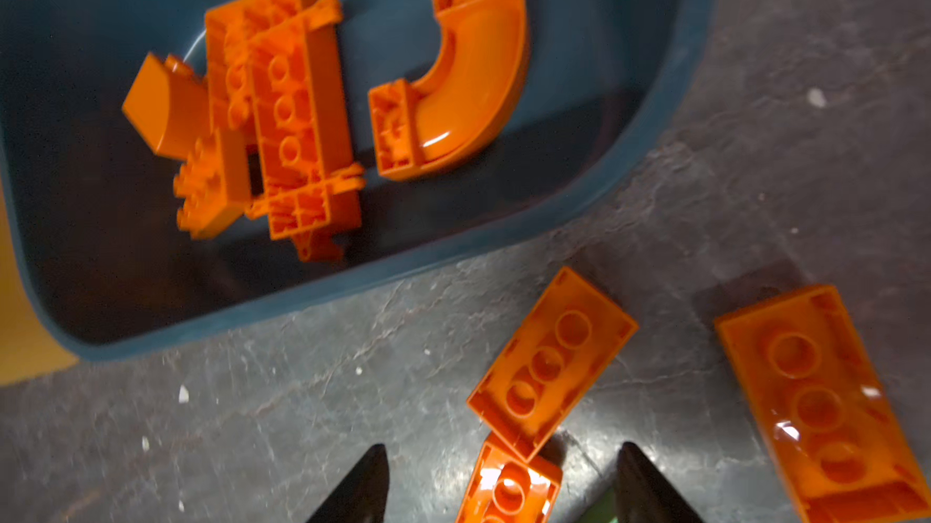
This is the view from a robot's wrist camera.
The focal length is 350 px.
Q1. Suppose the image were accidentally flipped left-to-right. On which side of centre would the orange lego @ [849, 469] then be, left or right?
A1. Left.

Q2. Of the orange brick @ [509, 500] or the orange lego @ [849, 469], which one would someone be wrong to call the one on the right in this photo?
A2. The orange brick.

